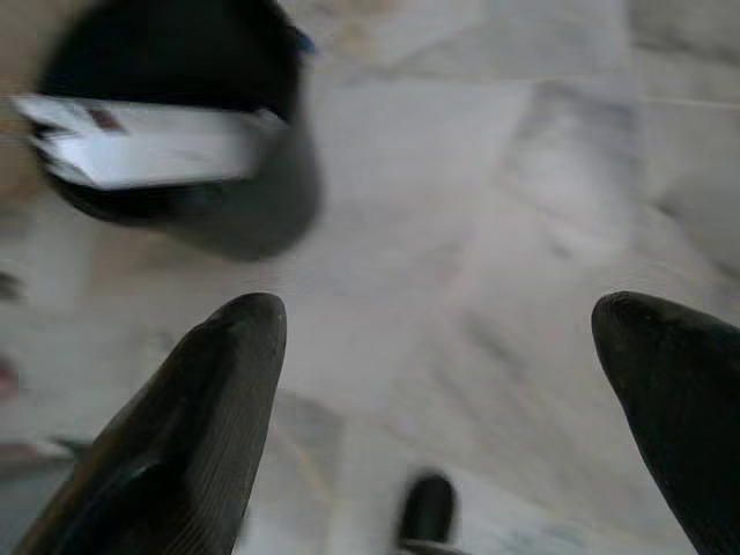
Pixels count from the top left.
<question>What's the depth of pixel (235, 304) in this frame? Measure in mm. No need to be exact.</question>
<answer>84</answer>
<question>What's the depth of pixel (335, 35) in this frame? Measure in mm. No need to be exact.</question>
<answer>817</answer>
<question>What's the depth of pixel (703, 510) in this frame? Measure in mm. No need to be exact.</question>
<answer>69</answer>
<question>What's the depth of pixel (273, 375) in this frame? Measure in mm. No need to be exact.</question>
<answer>93</answer>
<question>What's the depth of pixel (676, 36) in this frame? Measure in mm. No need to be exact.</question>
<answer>828</answer>
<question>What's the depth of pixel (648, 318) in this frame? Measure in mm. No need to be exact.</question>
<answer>80</answer>
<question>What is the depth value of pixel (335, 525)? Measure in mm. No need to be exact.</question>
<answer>638</answer>
